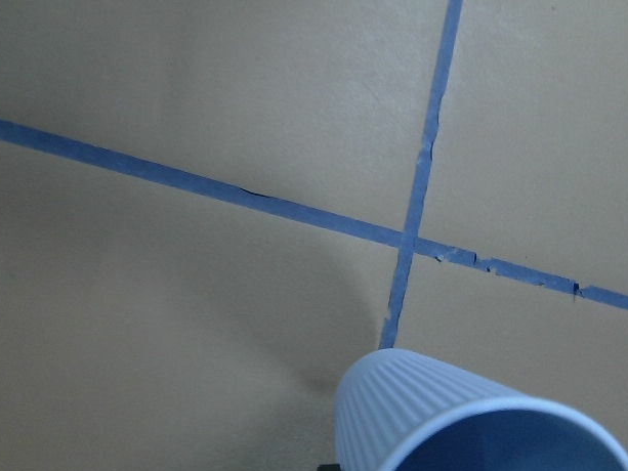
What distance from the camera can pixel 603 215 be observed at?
0.327m

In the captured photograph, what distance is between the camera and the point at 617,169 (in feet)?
1.091

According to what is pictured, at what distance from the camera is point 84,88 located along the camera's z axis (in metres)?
0.239

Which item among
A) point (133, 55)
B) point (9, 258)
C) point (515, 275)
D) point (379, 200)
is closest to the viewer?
point (9, 258)

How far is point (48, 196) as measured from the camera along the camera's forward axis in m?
0.231

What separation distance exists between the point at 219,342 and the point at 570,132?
0.872 feet

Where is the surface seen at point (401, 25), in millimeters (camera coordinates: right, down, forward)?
(53, -128, 291)

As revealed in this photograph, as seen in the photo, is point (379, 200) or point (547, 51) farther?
point (547, 51)

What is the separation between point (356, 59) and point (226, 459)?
234mm

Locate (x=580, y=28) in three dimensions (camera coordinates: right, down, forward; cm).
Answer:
(18.4, -14.4, 33.0)

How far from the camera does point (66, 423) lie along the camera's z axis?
0.227 metres

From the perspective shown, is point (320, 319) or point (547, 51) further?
point (547, 51)

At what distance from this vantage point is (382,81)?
285mm

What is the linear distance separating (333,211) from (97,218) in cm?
12.4

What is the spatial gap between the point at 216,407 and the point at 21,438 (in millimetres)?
91

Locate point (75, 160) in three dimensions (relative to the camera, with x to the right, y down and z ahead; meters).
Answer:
(-0.118, -0.037, 0.235)

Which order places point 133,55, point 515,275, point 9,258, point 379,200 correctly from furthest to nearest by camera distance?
point 515,275
point 379,200
point 133,55
point 9,258

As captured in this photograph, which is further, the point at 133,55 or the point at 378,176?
the point at 378,176

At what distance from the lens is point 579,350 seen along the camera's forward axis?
315mm

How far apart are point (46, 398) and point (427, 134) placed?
0.821ft

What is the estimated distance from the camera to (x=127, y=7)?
0.247 metres

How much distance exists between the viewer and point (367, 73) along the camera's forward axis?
0.283m
